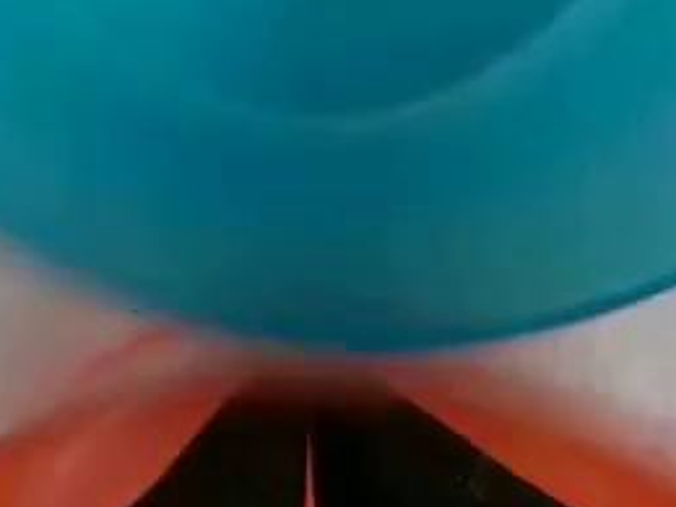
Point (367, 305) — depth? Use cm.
12.2
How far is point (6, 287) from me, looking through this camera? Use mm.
119
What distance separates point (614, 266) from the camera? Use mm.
128
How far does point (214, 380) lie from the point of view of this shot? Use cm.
13.0
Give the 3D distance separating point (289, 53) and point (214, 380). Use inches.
2.0
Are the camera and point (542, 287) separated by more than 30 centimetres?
no
